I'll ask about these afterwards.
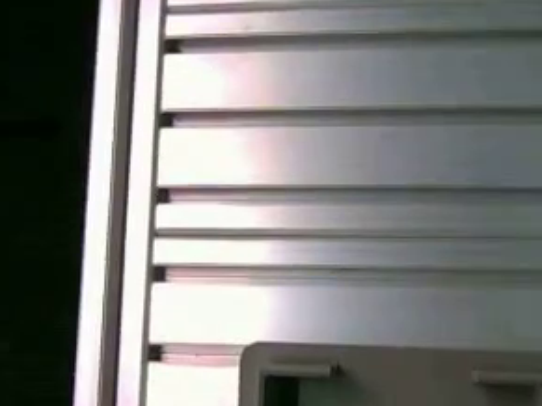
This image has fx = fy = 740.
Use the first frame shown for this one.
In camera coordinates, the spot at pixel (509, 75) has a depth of 35.5cm.
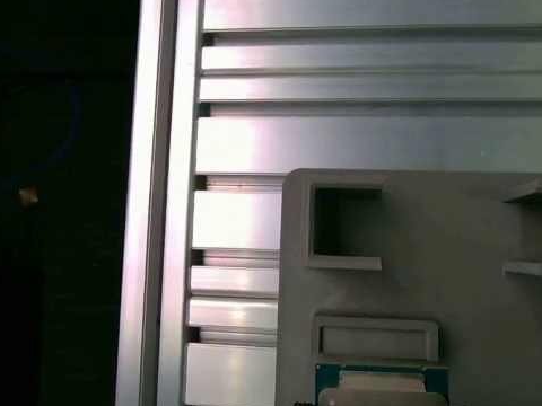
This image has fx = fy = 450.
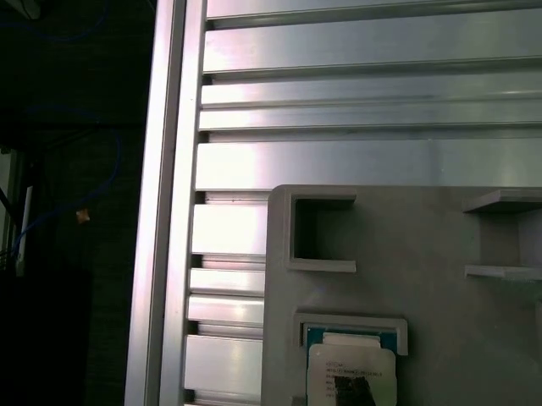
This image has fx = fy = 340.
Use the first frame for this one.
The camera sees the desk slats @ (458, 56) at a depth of 36.1cm.
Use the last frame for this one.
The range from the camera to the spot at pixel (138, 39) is 108.5cm.
